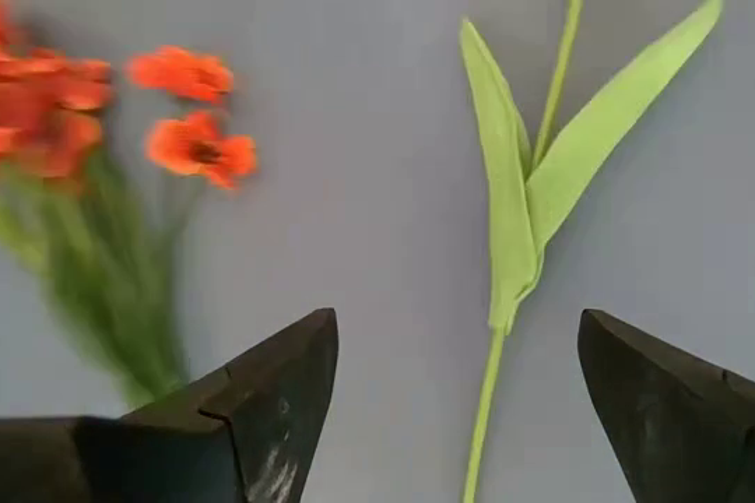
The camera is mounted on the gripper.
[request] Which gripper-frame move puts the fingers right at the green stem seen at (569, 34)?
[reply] right 0.039 metres, then up 0.072 metres, then forward 0.067 metres
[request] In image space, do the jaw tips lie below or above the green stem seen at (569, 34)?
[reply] below
